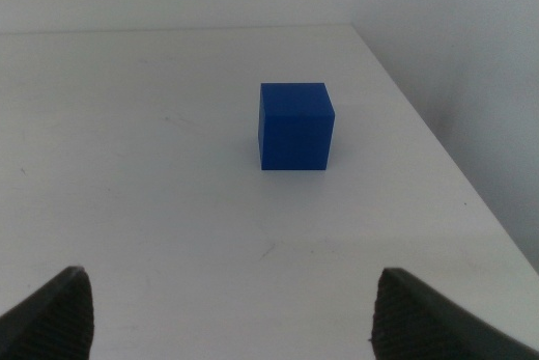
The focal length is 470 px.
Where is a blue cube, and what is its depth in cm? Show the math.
Pixel: (296, 112)
Opposite edges: (296, 83), (296, 169)
Size in pixels = 169 - 83 = 86 px
Actual size ≈ 6.9 cm
Distance = focal length · actual size / size in pixels = 470 · 6.9 / 86 = 37.7 cm
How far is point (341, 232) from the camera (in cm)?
31.6
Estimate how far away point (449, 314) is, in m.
0.09
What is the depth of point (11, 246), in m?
0.31
